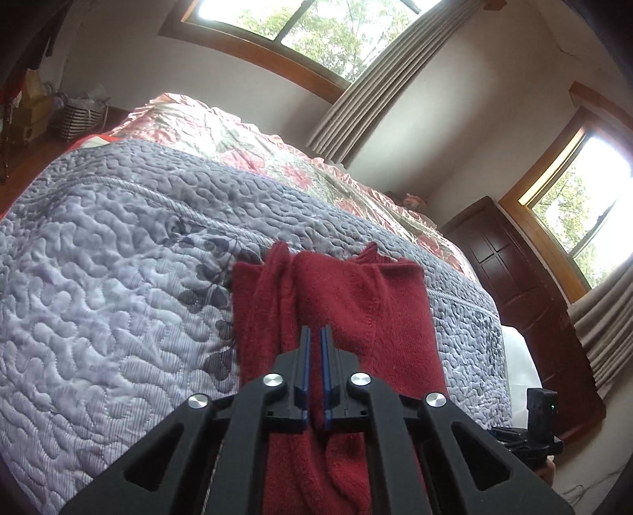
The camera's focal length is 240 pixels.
Euclidean the dark red knitted sweater at <348, 317>–the point at <273, 390> = 152mm
Euclidean the grey quilted bedspread at <118, 277>–the point at <376, 264> = 272mm
Euclidean the point at <497, 117>–the point at <364, 313> = 2418mm
Euclidean the point at <417, 136>–the point at <276, 300> = 1888mm
the grey quilted bedspread at <118, 277> observed depth = 159mm
